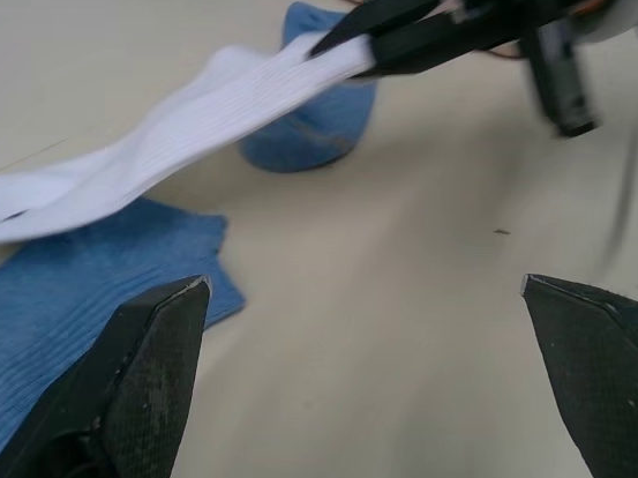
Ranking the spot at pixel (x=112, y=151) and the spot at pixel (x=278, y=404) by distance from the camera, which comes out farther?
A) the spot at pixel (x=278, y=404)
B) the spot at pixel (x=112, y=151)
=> B) the spot at pixel (x=112, y=151)
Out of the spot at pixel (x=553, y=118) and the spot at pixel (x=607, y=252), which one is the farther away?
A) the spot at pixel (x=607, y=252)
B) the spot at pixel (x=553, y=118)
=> A) the spot at pixel (x=607, y=252)
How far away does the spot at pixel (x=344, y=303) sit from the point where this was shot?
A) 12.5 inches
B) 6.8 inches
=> B) 6.8 inches
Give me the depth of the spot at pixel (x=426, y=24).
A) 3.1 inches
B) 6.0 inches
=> B) 6.0 inches
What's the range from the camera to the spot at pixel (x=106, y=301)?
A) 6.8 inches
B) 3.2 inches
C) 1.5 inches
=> A) 6.8 inches
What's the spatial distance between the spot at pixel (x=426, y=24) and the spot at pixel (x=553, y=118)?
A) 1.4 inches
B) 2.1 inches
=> B) 2.1 inches
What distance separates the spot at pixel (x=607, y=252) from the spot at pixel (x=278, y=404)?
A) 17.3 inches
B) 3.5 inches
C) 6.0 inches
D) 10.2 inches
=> C) 6.0 inches
